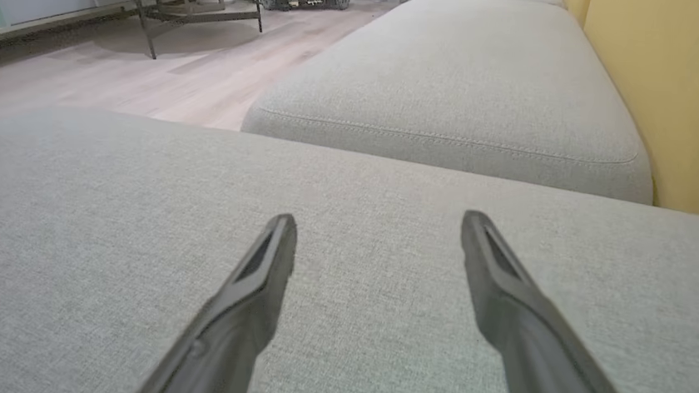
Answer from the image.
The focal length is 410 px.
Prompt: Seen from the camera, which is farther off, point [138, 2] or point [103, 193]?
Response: Point [138, 2] is the more distant one.

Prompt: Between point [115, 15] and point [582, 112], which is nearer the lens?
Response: Looks like point [582, 112].

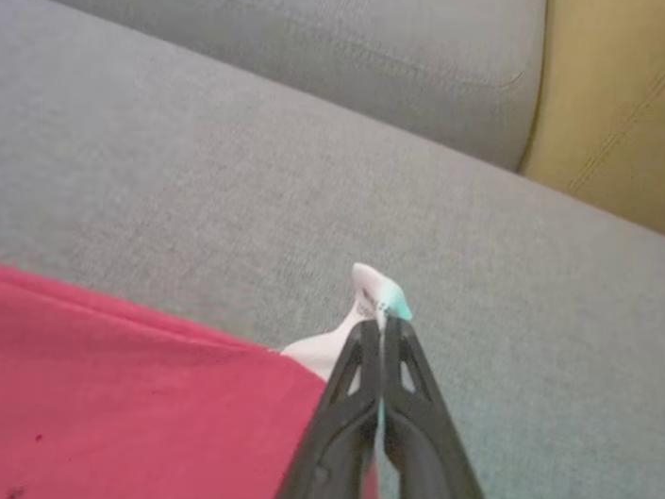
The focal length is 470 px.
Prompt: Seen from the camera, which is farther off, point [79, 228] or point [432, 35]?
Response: Point [432, 35] is the more distant one.

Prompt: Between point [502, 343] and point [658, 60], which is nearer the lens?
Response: Looks like point [502, 343].

